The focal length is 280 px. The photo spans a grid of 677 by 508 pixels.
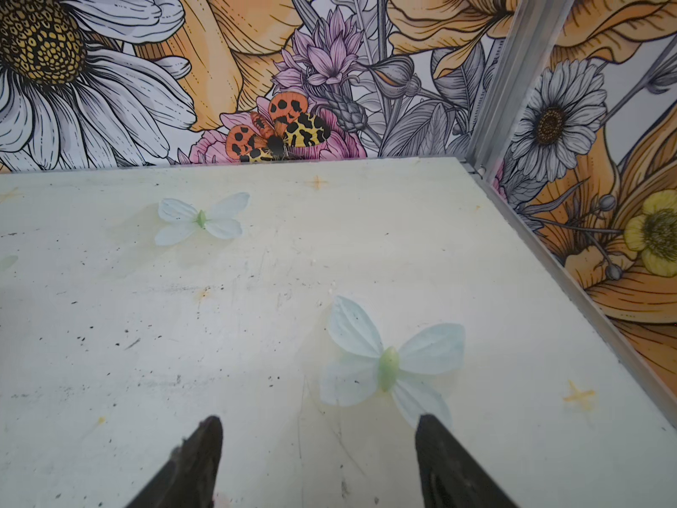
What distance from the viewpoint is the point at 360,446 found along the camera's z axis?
164 millimetres

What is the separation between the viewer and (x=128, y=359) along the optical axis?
19.1cm

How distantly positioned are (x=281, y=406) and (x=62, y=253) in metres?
0.262

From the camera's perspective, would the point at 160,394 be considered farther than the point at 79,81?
No

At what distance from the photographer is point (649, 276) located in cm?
25.7

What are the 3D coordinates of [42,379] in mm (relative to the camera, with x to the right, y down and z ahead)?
(-202, 79, 179)

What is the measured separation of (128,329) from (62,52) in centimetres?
33.6

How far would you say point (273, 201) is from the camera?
32.6cm

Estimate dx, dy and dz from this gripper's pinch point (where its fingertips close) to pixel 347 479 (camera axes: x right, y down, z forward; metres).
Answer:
(0.011, 0.063, 0.060)

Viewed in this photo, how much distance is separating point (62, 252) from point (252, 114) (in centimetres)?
26.1

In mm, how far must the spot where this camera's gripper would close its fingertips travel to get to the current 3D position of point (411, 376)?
119

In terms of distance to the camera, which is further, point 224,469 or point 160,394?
point 160,394

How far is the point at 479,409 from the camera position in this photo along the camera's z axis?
183 millimetres

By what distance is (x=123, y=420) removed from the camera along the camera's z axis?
0.165 m

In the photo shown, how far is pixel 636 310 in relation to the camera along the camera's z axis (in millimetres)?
266

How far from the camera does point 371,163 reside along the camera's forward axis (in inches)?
15.11

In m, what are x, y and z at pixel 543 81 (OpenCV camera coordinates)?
(0.240, -0.189, 0.355)

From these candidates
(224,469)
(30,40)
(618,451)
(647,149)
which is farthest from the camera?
(30,40)

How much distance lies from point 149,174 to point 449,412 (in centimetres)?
40.8

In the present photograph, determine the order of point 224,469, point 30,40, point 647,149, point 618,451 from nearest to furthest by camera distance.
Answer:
point 224,469, point 618,451, point 647,149, point 30,40

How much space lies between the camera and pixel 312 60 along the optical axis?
35.2 centimetres

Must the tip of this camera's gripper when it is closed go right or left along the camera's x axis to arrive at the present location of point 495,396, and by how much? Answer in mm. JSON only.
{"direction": "right", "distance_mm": 108}

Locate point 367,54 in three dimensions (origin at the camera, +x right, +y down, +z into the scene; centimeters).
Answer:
(3.4, -22.8, 35.6)

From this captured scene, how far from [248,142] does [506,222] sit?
0.343m

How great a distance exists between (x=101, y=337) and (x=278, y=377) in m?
0.140

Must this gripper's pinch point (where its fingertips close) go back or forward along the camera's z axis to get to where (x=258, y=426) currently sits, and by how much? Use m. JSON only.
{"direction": "forward", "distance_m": 0.075}

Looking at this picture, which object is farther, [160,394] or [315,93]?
[315,93]
